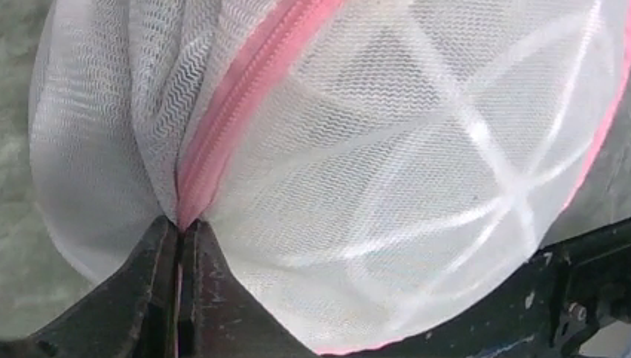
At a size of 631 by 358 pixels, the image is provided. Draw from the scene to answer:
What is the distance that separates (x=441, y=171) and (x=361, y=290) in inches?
1.29

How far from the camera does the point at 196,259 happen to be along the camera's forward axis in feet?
0.363

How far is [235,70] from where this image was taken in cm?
12.0

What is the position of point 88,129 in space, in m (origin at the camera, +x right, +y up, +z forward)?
(-0.050, 0.011, 0.136)

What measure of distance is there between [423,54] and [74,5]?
0.076m

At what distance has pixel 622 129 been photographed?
1.562 ft

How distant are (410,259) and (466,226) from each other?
0.016 meters

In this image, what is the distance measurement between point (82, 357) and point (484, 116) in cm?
10.4

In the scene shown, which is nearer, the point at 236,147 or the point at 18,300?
the point at 236,147

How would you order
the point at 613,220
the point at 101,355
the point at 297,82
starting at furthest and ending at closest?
the point at 613,220
the point at 297,82
the point at 101,355

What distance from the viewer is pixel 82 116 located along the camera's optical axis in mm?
135

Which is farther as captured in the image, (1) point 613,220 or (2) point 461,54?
(1) point 613,220

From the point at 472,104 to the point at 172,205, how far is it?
6.7 cm

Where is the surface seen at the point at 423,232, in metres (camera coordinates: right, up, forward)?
(0.024, -0.012, 0.153)

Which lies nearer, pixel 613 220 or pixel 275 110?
pixel 275 110

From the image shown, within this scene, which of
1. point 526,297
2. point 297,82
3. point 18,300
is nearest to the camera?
point 297,82

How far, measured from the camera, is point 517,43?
0.142m

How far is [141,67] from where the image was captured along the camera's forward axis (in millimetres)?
128

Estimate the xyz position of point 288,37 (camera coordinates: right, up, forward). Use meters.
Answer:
(-0.005, 0.026, 0.117)

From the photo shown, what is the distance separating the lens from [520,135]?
154 millimetres

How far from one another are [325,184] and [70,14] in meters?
0.068

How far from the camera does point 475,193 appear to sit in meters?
0.155

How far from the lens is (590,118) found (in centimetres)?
17.1
